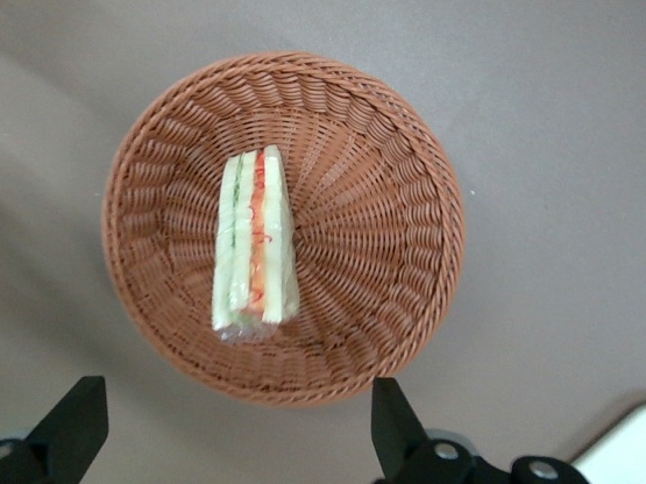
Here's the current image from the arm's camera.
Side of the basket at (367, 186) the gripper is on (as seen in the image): left
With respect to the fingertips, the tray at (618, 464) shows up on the right side of the frame.
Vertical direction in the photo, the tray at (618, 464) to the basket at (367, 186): up.
